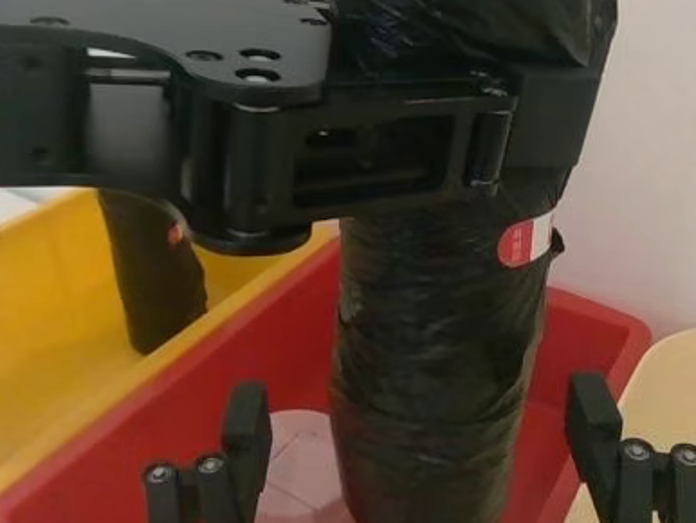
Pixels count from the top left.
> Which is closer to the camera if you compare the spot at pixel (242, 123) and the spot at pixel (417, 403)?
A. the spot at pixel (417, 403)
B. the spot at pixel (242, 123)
B.
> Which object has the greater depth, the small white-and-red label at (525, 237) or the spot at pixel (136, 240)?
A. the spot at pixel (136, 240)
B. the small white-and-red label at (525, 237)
A.
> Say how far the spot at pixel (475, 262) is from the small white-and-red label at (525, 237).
0.012 m
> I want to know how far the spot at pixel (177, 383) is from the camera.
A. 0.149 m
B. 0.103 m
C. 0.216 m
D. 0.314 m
D.
